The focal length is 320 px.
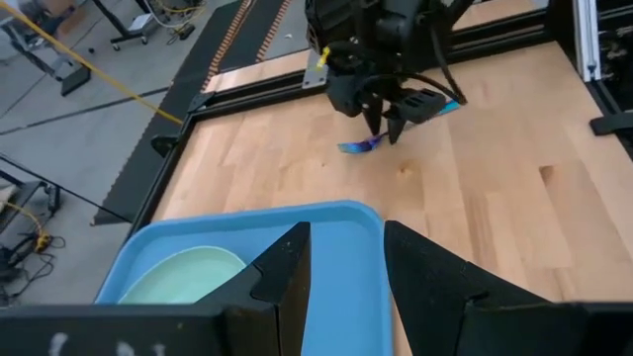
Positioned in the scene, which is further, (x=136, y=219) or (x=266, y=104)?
(x=266, y=104)

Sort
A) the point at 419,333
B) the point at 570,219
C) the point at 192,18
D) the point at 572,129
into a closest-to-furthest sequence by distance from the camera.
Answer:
the point at 419,333, the point at 570,219, the point at 572,129, the point at 192,18

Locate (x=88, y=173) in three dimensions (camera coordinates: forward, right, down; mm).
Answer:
(2522, -1830, -57)

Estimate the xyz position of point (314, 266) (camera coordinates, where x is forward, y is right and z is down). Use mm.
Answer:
(425, -6, 114)

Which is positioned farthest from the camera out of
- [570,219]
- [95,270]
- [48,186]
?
[48,186]

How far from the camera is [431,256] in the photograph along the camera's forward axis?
0.247ft

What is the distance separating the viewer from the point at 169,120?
8.332 feet

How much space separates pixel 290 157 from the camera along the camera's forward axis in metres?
0.566

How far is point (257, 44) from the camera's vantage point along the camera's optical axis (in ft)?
9.205

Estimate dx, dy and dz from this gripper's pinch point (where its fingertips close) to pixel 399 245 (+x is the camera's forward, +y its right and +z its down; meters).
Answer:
(-0.022, 0.012, -0.001)

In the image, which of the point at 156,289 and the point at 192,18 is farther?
the point at 192,18

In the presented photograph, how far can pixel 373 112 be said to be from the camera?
19.18 inches

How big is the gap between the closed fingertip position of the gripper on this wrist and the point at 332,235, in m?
0.337

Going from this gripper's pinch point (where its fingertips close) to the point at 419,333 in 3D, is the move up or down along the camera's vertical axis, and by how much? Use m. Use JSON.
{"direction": "down", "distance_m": 0.018}

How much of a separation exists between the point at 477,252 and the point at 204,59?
10.430 feet

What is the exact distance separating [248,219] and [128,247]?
0.228m

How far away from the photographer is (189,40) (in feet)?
11.426

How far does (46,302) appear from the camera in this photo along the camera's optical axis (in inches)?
73.08

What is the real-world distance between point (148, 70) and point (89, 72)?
1.278 metres

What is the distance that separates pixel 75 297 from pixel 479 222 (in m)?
2.193

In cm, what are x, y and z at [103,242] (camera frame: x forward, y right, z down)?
(199.2, -135.2, 39.0)

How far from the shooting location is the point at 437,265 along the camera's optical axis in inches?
2.80

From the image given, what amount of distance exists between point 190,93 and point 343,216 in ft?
8.668

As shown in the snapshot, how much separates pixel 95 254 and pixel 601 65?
241.0cm

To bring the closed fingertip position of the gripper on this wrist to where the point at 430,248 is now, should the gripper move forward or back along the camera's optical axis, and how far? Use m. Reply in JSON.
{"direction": "back", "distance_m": 0.029}

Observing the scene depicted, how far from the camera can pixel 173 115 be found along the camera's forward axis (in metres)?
2.576
